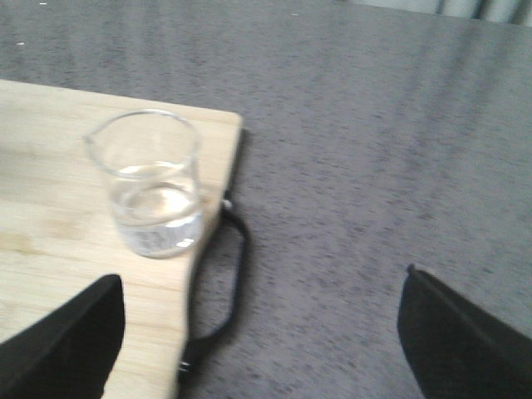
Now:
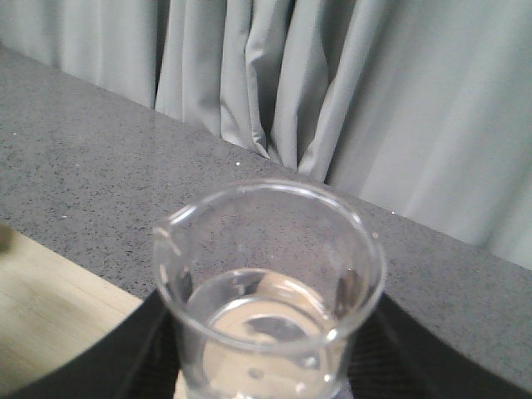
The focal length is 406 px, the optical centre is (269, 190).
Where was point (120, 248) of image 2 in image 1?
out of view
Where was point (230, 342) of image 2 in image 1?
moved
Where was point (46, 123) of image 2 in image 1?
out of view
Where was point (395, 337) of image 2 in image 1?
on the gripper
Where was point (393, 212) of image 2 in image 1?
out of view
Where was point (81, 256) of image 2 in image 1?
out of view
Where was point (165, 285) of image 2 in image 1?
on the gripper
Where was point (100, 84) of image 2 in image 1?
out of view
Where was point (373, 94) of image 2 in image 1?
out of view
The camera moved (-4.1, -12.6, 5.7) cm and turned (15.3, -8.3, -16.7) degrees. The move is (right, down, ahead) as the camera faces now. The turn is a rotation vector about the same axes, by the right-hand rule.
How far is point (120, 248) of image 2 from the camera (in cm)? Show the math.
Match in image 1: out of view, so can't triangulate
Estimated depth: about 36.6 cm
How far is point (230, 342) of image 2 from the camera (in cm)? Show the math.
Match in image 1: it moved, so can't triangulate
Estimated depth: about 7.5 cm
